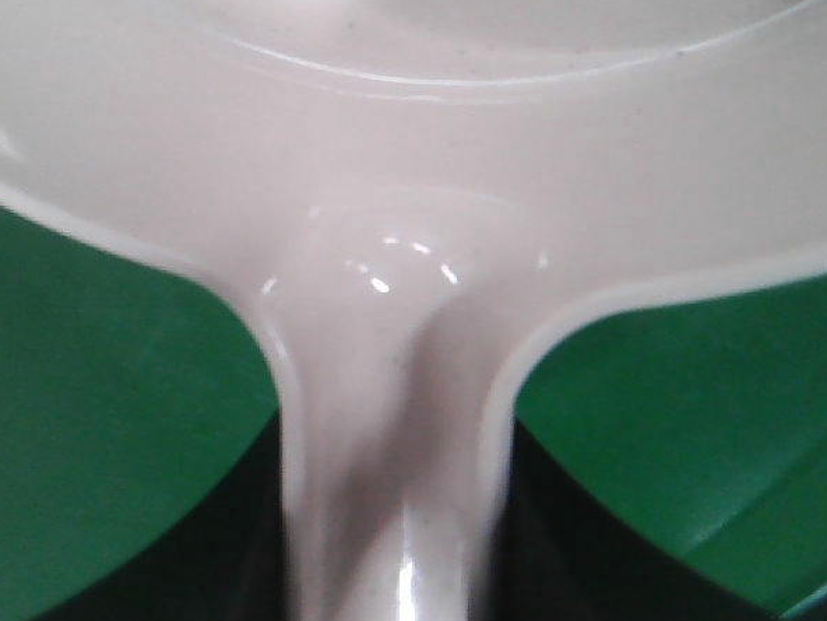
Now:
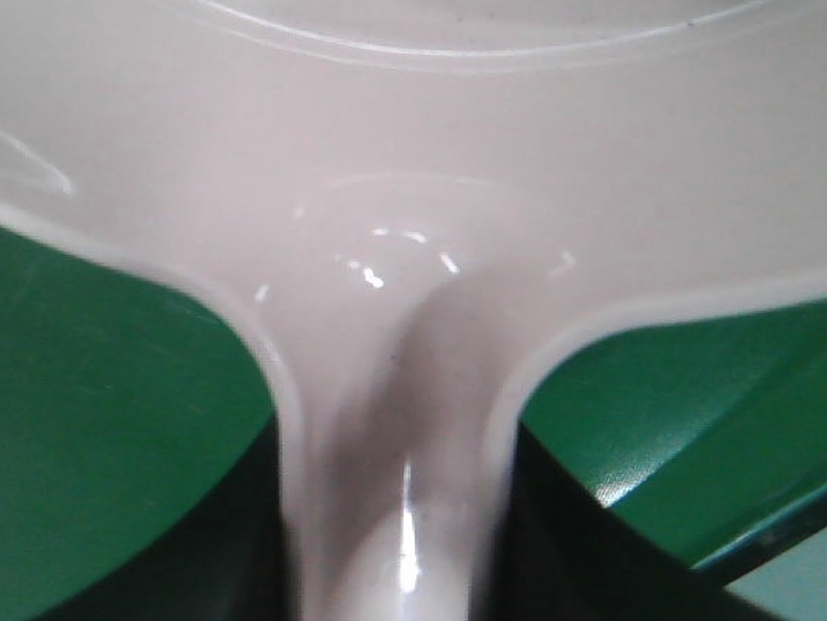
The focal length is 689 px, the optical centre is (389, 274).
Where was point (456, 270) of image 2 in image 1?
[462, 277]
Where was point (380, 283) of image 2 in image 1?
[385, 288]
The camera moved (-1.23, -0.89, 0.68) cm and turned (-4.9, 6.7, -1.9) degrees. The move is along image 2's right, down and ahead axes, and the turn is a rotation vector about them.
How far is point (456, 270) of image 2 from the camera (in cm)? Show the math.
Match in image 1: (462, 277)
Lens distortion: small
With the camera's turn undone = (462, 277) rotated by (4.9, -6.7, 1.9) degrees = (382, 219)
Shift in x = 382 − 456 = -74 px
Pixels from centre = 382 − 389 = -7 px
Depth = (focal length × move right − pixels from centre × move ahead) / shift = (689 × (-1.23) − (-7) × 0.68) / (-74) = (-847.47 − (-4.76)) / (-74) = -842.71 / (-74) = 11.4 cm
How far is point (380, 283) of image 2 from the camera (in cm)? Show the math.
Match in image 1: (385, 288)
Lens distortion: small
With the camera's turn undone = (385, 288) rotated by (4.9, -6.7, 1.9) degrees = (304, 227)
Shift in x = 304 − 380 = -76 px
Pixels from centre = 304 − 389 = -85 px
Depth = (focal length × move right − pixels from centre × move ahead) / shift = (689 × (-1.23) − (-85) × 0.68) / (-76) = (-847.47 − (-57.8)) / (-76) = -789.67 / (-76) = 10.4 cm
